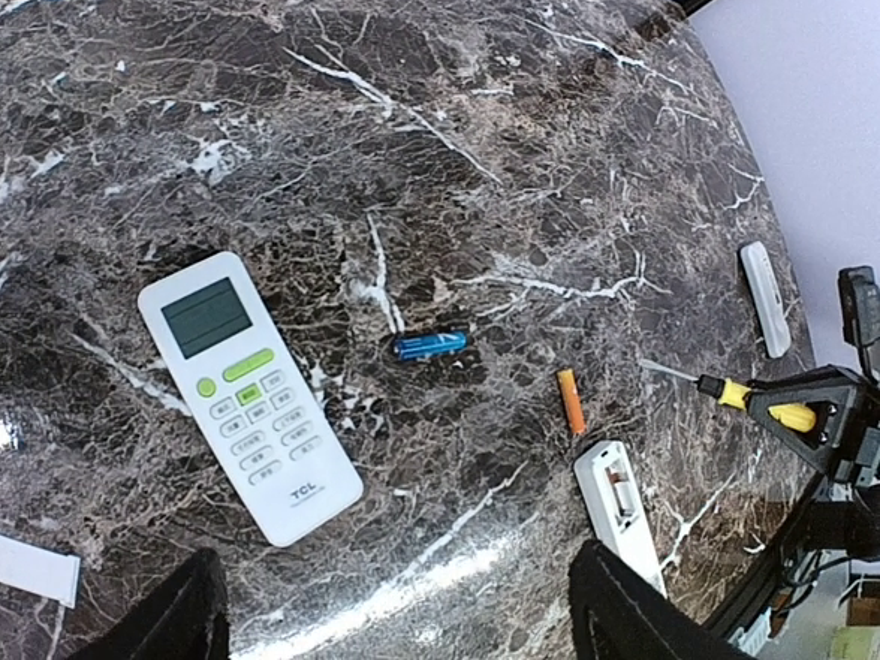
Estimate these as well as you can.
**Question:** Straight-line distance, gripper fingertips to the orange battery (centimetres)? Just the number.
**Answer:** 25.5

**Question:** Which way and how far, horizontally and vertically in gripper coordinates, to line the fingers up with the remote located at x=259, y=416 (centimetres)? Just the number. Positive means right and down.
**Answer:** (-6.2, +5.3)

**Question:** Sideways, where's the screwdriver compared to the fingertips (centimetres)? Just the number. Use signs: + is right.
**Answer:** +23.7

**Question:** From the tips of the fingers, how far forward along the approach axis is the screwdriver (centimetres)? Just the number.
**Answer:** 18.8

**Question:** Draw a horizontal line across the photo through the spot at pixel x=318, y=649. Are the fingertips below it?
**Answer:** no

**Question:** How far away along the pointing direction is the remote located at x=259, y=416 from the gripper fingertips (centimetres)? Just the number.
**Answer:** 12.4

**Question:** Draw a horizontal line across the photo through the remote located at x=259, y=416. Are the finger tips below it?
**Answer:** yes

